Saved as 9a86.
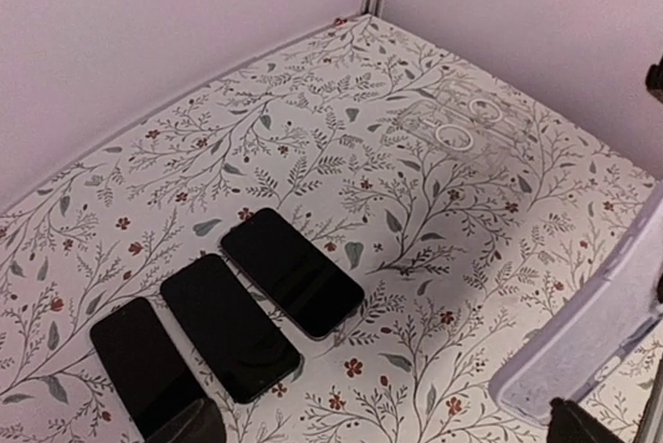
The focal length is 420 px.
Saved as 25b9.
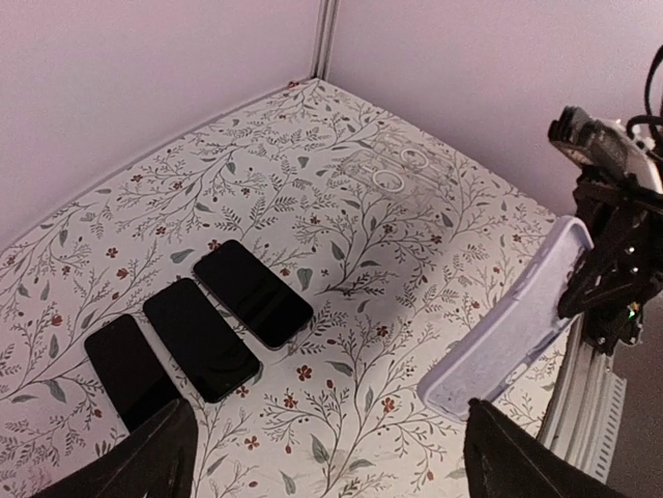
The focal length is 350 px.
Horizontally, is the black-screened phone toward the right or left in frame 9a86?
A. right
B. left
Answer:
B. left
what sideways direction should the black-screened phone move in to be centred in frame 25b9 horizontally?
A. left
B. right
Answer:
B. right
